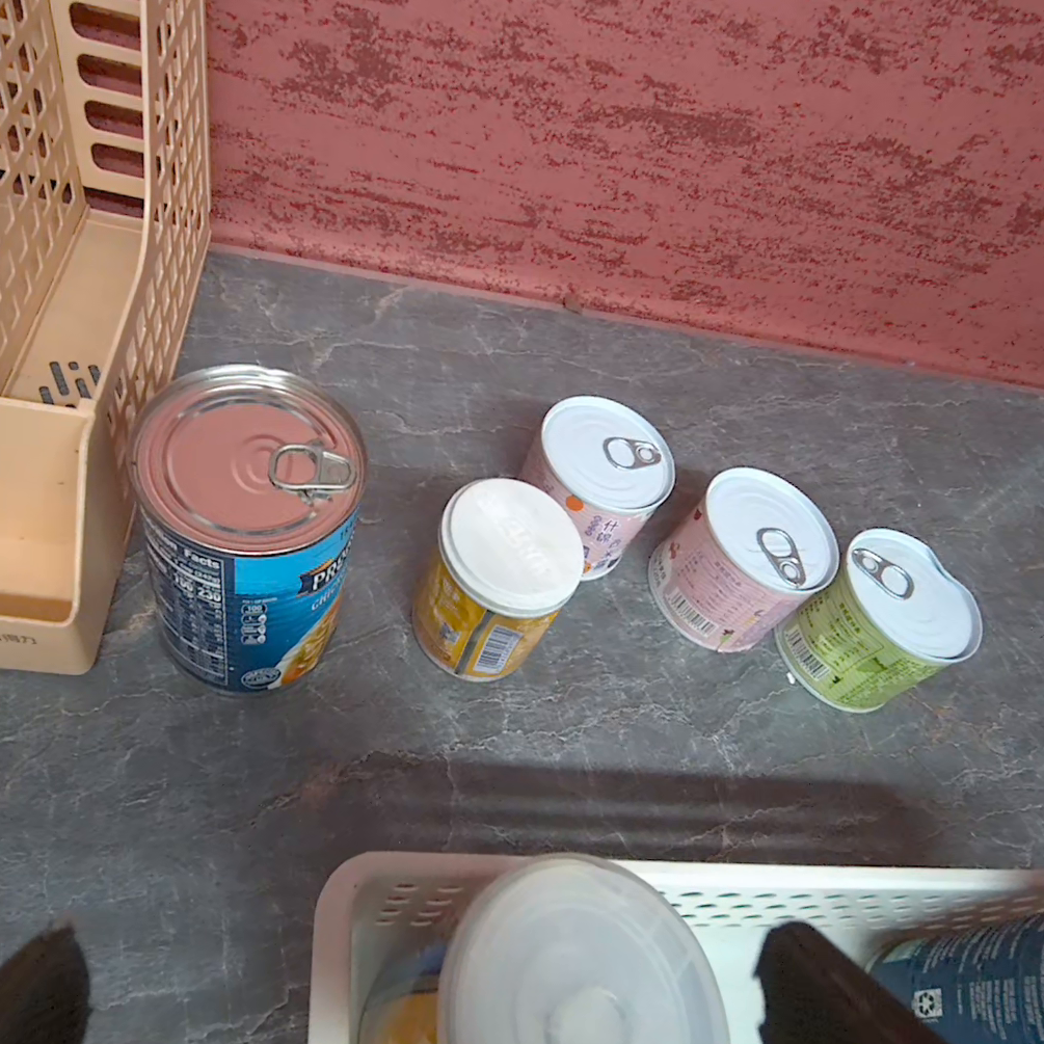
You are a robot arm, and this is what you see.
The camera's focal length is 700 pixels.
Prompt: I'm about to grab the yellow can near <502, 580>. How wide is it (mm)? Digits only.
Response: 60

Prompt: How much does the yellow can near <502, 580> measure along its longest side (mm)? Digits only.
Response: 93

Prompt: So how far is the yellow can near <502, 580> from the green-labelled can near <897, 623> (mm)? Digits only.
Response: 214

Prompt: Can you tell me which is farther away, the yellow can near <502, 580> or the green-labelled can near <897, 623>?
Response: green-labelled can

